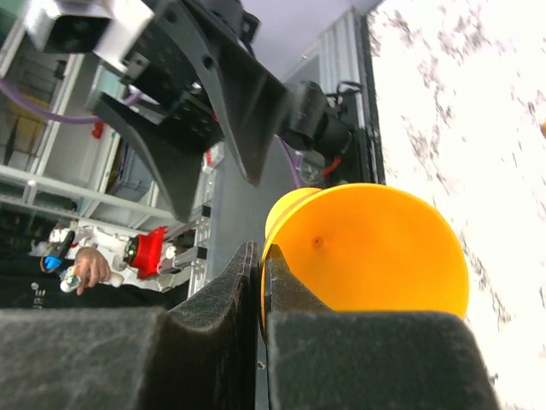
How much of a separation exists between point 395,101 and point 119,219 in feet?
6.791

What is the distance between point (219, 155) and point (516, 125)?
2.385 feet

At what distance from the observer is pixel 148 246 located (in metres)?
1.062

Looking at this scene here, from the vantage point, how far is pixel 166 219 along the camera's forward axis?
216.7 cm

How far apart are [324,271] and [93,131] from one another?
2.514 m

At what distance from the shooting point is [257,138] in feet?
0.741

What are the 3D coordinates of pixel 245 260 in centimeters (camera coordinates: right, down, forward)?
(-1.1, 1.8, 11.6)

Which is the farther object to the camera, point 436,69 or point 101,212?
point 101,212

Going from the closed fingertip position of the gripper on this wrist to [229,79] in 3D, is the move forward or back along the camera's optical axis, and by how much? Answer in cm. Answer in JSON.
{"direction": "forward", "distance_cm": 7.0}

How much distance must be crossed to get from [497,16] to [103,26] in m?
0.447

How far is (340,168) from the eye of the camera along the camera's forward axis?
0.545 meters

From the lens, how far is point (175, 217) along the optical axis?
26.9 cm

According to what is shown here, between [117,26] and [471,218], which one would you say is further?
[471,218]

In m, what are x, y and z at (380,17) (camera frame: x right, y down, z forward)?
(0.184, -0.333, 0.582)

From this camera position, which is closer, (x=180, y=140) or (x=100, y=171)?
(x=180, y=140)

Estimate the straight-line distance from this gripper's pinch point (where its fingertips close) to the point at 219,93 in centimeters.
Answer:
11.2

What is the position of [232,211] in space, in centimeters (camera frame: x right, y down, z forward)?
(-10.5, 1.0, 81.8)

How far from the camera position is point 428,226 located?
5.29 inches

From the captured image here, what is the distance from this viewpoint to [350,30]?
0.636m

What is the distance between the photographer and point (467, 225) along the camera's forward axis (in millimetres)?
369

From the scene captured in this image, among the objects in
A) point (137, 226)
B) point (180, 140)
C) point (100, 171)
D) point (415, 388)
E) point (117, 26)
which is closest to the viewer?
point (415, 388)

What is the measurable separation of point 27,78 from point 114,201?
94.9 centimetres

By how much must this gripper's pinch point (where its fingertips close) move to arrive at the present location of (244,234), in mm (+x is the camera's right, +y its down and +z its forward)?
(-63, 40, 595)

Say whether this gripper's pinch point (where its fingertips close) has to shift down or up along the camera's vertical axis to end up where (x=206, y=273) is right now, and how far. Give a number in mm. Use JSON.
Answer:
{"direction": "down", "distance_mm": 146}

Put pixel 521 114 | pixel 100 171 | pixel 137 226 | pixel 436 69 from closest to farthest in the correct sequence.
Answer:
pixel 521 114 → pixel 436 69 → pixel 100 171 → pixel 137 226

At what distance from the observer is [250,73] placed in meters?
0.232

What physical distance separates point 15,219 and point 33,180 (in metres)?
0.808
